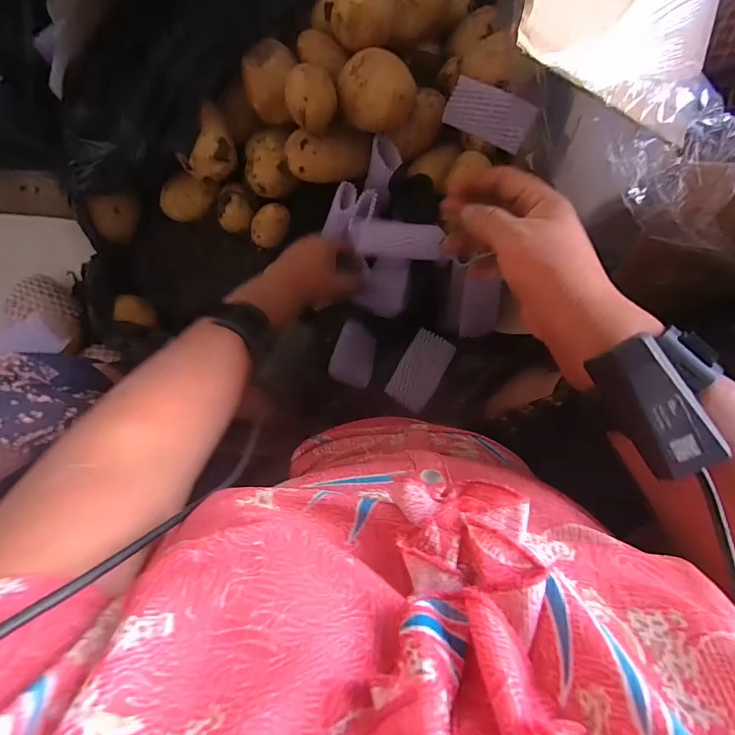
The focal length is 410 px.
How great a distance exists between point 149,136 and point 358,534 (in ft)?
1.888

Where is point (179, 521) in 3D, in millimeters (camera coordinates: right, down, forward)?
(-97, 79, 210)

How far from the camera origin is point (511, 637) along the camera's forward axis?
5.91 inches

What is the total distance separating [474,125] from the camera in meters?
0.500

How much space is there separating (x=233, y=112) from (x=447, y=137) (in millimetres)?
288

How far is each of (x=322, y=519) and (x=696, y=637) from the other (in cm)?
15.8

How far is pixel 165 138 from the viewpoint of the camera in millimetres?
530

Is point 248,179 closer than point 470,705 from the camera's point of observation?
No

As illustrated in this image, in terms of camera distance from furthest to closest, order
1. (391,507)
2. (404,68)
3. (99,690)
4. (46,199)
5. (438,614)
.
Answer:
(46,199) → (404,68) → (391,507) → (438,614) → (99,690)

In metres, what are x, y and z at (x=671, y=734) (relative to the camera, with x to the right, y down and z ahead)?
(0.089, 0.108, 0.120)

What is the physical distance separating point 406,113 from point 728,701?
1.763 feet

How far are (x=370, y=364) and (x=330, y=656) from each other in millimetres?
445

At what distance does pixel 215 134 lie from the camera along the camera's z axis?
52.9cm

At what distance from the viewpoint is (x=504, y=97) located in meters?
0.472

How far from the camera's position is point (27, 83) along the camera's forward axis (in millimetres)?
515

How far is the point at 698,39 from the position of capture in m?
0.245

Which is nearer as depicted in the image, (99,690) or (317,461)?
(99,690)

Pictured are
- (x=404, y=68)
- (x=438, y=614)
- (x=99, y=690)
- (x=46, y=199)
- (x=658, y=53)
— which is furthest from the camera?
(x=46, y=199)

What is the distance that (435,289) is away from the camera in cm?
56.5

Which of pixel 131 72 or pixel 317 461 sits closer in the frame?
pixel 317 461

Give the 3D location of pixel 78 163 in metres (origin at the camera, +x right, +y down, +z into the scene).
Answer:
(-0.397, -0.280, 0.558)

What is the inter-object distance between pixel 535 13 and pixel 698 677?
286 mm

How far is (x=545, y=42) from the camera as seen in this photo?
197mm
